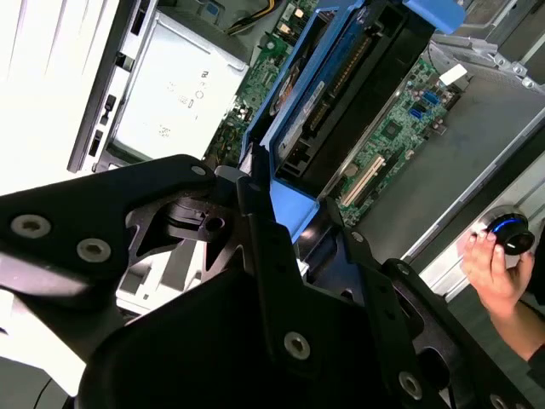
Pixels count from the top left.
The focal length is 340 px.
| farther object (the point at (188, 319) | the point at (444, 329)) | point at (444, 329) |
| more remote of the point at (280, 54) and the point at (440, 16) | point at (280, 54) |
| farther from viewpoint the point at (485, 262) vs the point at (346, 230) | point at (485, 262) |
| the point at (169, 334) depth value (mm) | 62 |
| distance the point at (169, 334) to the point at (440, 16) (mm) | 125 |
